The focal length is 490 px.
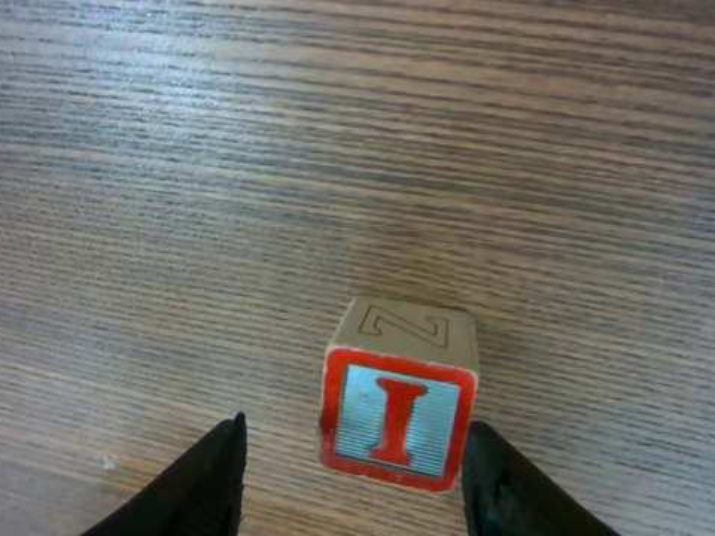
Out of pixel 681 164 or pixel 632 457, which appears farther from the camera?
pixel 632 457

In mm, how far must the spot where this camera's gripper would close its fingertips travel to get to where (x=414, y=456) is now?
14

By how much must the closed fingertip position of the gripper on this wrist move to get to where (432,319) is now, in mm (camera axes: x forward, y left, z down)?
(18, -18, -23)

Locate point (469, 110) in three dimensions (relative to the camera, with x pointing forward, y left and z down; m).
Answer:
(0.106, -0.025, -0.035)

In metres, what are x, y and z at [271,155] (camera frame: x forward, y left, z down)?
(0.117, 0.021, -0.027)

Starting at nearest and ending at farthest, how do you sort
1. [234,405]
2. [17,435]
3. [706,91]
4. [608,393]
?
[706,91]
[608,393]
[234,405]
[17,435]

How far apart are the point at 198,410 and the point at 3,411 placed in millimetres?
72

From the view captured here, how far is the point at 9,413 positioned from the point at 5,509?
0.043 meters

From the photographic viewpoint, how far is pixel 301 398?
0.135 m

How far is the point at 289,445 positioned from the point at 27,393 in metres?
0.089

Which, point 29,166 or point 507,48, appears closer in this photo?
point 507,48

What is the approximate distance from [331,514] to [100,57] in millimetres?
141

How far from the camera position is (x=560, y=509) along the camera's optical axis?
61 mm

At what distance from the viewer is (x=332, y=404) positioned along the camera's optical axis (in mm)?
98

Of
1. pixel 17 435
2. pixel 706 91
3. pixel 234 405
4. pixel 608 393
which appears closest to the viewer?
pixel 706 91

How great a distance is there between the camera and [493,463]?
7.5 centimetres

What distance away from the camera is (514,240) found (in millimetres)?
113

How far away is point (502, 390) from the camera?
12.4 cm

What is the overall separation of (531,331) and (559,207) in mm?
31

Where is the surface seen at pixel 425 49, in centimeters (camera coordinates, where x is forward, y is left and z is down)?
(10.5, -1.5, -4.7)

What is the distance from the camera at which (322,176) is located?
0.117m

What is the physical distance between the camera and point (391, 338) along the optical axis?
0.101 metres

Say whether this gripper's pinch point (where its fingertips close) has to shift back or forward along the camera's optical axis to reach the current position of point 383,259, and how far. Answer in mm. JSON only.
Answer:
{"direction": "forward", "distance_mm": 25}

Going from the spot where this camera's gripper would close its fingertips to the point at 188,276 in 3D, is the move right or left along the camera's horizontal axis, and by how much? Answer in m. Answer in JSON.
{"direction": "left", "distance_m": 0.045}

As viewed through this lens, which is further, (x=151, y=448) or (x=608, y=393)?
(x=151, y=448)

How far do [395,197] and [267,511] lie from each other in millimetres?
105

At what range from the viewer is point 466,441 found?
0.092m
